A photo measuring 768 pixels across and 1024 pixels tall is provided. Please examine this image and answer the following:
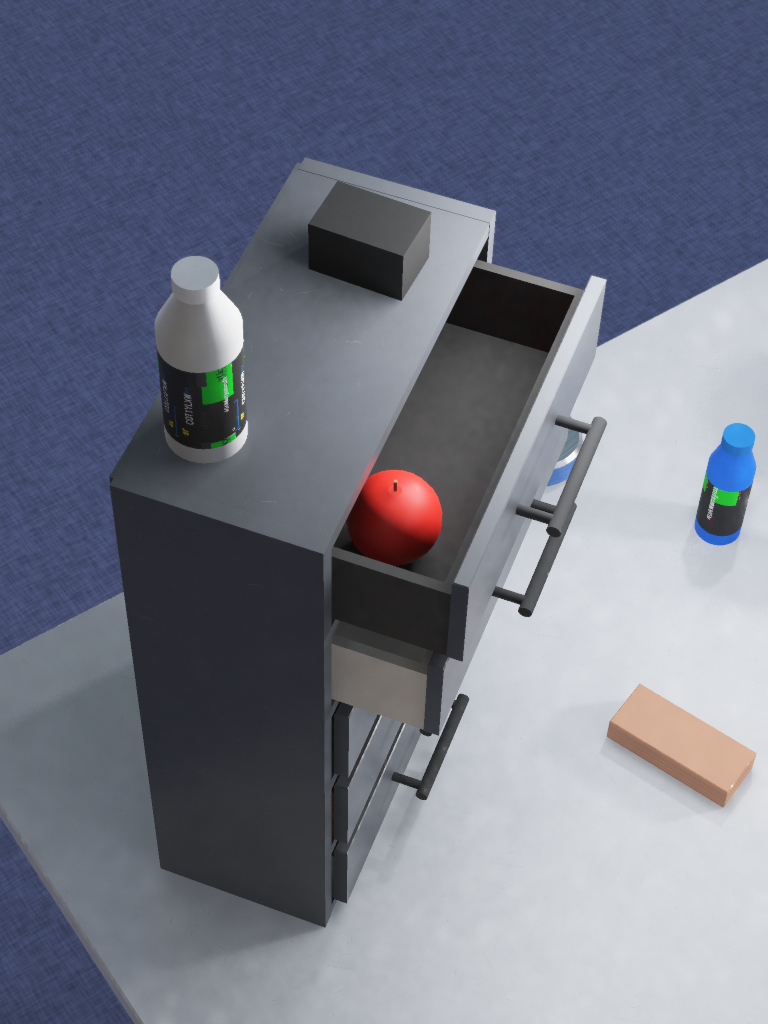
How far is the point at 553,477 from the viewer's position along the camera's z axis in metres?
2.09

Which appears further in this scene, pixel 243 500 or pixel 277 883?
pixel 277 883

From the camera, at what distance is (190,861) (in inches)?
71.00

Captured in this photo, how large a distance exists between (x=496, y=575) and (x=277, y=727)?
8.54 inches

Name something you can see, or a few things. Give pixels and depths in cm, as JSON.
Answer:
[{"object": "bottle", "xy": [201, 365], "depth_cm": 134.9}]

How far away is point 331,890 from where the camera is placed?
70.78 inches

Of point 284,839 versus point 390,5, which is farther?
point 390,5

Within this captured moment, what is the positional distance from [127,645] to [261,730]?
1.375ft

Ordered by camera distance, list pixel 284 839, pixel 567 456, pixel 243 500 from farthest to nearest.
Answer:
pixel 567 456
pixel 284 839
pixel 243 500

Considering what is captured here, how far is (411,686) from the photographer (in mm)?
1507

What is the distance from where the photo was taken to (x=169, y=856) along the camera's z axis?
181.1cm

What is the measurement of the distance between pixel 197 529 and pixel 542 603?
0.67 metres

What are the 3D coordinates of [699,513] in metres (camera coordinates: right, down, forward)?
(0.306, 0.001, 2.051)

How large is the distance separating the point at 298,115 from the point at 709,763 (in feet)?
7.04

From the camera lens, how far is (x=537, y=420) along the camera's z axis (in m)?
1.48

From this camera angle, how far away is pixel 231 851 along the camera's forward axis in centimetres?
176.0

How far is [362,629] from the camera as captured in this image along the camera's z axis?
5.233 ft

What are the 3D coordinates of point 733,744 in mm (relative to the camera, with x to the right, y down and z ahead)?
(313, 208, 1893)
